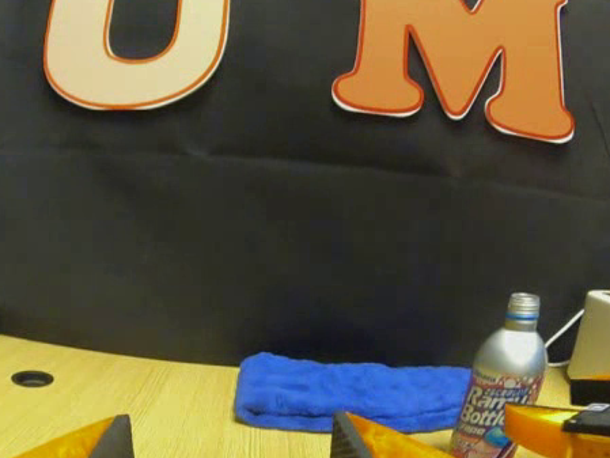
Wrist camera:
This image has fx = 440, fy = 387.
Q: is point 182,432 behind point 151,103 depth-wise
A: no
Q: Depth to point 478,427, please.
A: ~0.295 m
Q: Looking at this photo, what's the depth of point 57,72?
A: ~0.524 m
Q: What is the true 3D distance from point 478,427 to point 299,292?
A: ~0.336 m
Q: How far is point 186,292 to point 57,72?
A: ~0.417 m
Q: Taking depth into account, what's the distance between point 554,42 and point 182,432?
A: ~0.774 m
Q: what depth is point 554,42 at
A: ~0.528 m
